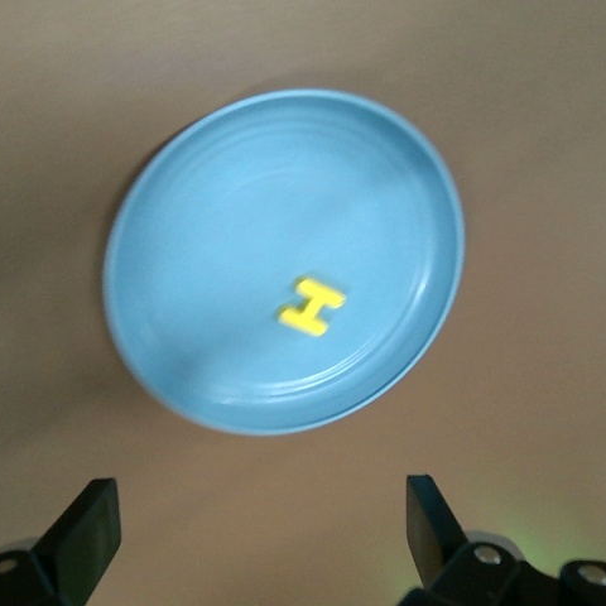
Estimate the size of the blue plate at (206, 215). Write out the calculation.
Actual size ≈ 19.5 cm
Opposite edges: (151, 393), (415, 129)
Apparent size = √((415 − 151)² + (393 − 129)²) = 373 px
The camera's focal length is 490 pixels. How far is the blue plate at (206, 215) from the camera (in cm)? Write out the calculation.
Distance = focal length × actual size ÷ apparent size = 490 × 19.5 ÷ 373 = 25.6 cm
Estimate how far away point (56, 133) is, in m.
0.22
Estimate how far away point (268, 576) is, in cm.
40.2
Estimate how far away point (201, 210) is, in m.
0.25
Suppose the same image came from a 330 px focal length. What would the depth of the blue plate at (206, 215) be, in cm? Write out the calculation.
Distance = focal length × actual size ÷ apparent size = 330 × 19.5 ÷ 373 = 17.3 cm
